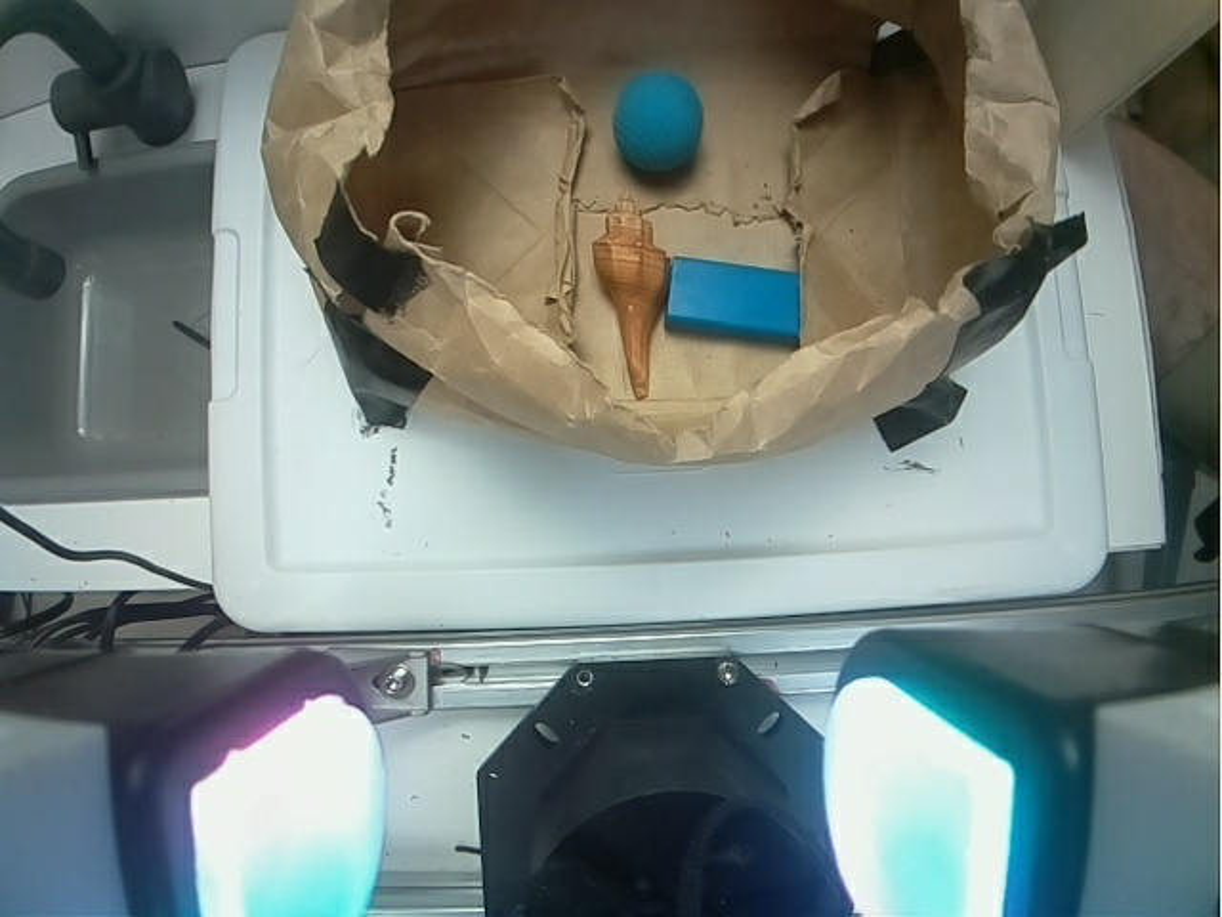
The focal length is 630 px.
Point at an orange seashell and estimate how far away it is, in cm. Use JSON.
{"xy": [629, 283], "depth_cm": 27.2}
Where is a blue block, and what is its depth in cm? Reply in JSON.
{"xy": [734, 298], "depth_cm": 28.0}
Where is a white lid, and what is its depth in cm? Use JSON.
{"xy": [648, 533], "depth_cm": 28.4}
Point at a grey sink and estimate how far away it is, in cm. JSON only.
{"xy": [96, 327], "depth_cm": 32.5}
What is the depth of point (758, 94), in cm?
29.9
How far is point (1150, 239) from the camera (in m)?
0.38
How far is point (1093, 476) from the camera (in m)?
0.28
